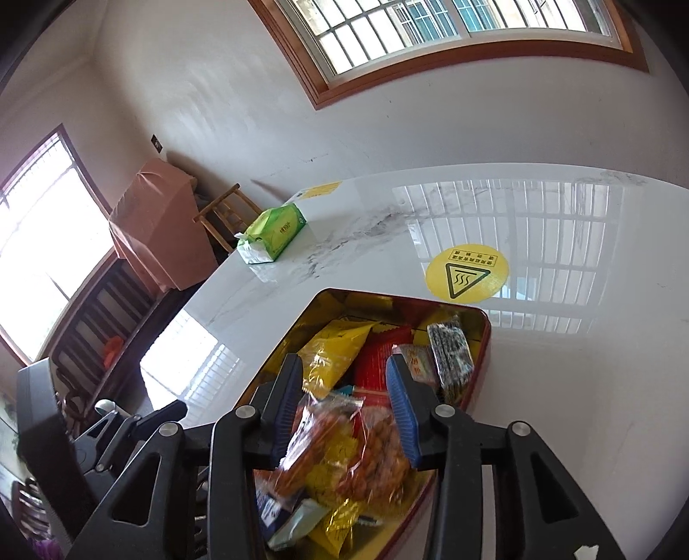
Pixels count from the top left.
Query: Which one is deeper in the image, the spot at 266,78 or the spot at 447,429?
A. the spot at 447,429
B. the spot at 266,78
Result: B
Query: Give the depth of the spot at 417,306 relative to the camera.
A. 45.6 cm
B. 32.5 cm
C. 23.1 cm
Result: C
Query: What is the direct line distance between the spot at 510,334 and the spot at 266,78?
A. 78.0 cm
B. 150.9 cm
Result: B
Query: What's the distance to the spot at 249,209 from the camera position?
A. 85.1 cm
B. 172.5 cm
Result: B
Query: Distance from the spot at 447,429 to the spot at 242,354?
A. 34.8 cm
B. 16.3 cm
Result: A
